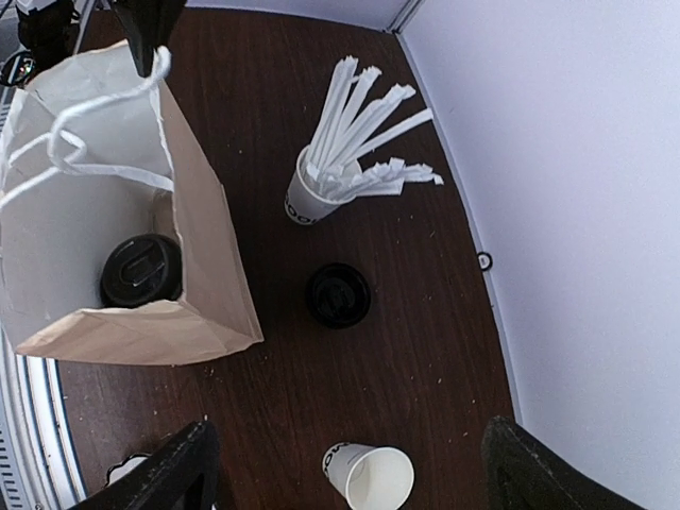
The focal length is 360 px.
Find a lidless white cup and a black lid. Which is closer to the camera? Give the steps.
Lidless white cup: pixel (374, 477), depth ~ 38.1 cm
Black lid: pixel (338, 292), depth ~ 50.1 cm
Comparison: 38.1 < 50.1
Closer to the camera: lidless white cup
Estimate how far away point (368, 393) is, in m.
0.49
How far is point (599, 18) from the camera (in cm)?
38.4
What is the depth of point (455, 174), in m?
0.70
